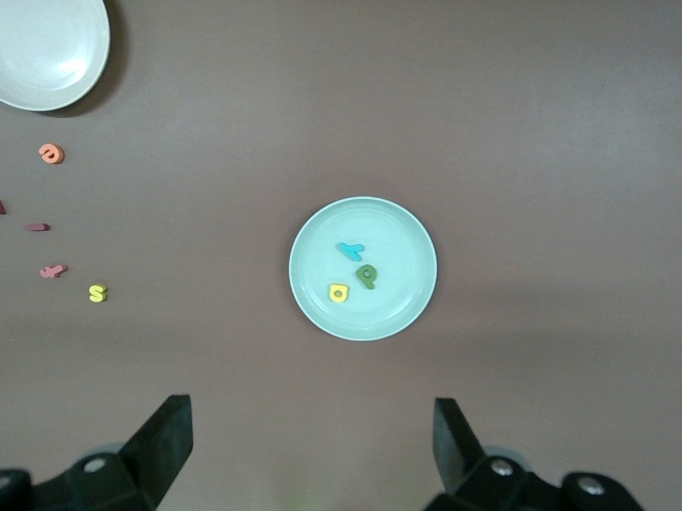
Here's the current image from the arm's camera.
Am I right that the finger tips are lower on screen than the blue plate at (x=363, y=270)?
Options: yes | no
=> yes
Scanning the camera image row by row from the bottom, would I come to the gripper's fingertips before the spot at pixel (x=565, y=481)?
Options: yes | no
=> no
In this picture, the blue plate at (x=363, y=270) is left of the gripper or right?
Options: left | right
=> right
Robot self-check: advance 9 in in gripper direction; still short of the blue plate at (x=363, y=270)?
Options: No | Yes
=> Yes
